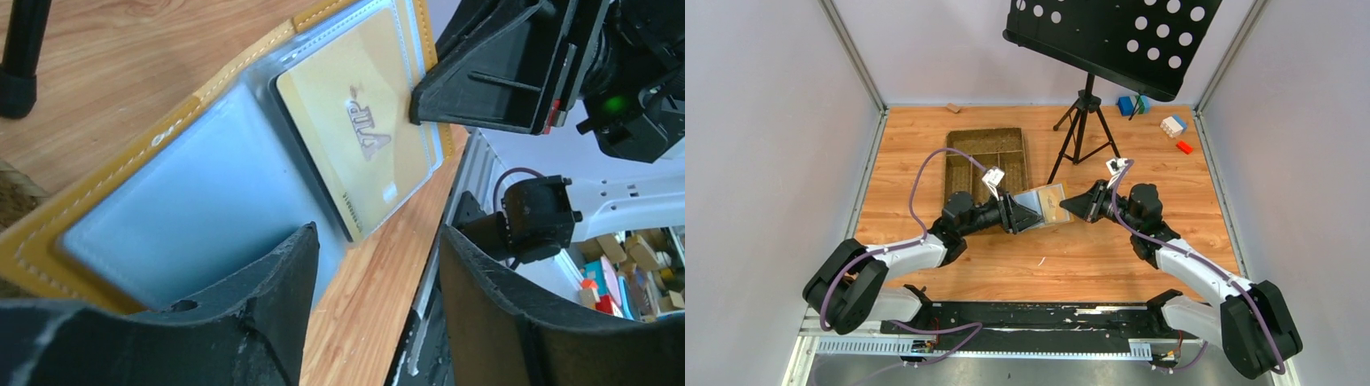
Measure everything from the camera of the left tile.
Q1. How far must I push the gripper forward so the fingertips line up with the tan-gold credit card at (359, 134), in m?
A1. In the gripper's forward direction, the gap from the tips to the tan-gold credit card at (359, 134) measures 0.031 m.

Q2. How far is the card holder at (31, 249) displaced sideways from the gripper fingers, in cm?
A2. The lateral shift required before the jaws line up with the card holder at (31, 249) is 7.6 cm left.

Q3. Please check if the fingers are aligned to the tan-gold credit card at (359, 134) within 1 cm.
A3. Nope.

